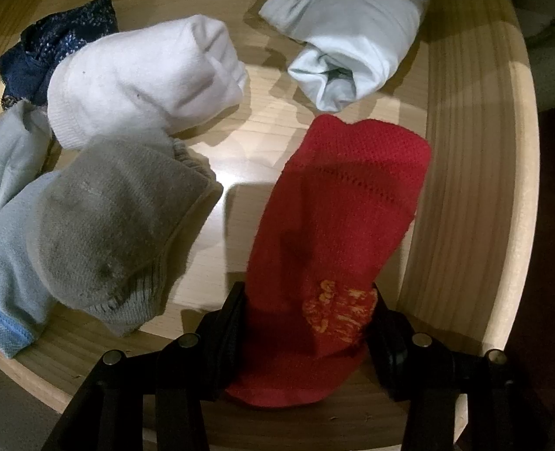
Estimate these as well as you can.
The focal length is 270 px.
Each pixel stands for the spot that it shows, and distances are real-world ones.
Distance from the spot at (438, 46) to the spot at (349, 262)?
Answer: Somewhere around 20 centimeters.
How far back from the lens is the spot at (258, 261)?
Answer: 10 centimeters.
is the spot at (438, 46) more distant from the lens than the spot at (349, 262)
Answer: yes
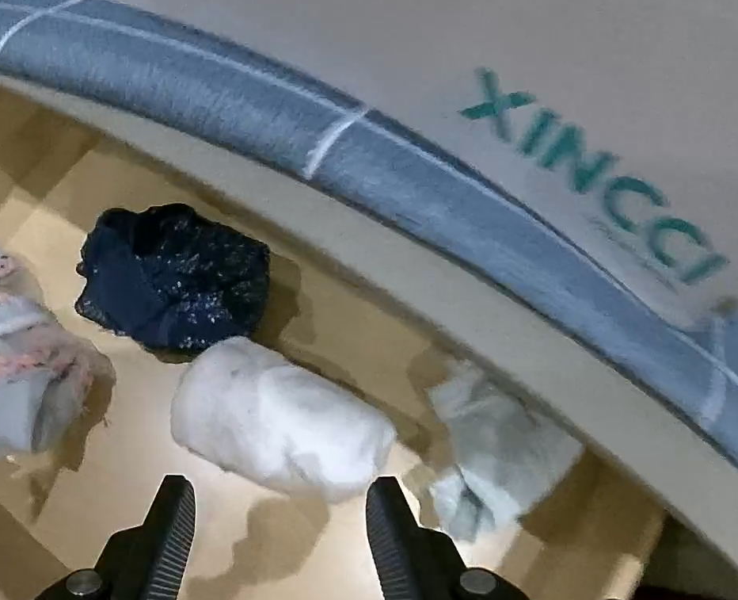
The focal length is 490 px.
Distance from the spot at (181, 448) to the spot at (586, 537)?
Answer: Somewhere around 20 centimeters.
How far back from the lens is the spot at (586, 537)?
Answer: 19 centimeters.
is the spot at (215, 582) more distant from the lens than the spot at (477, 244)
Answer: yes
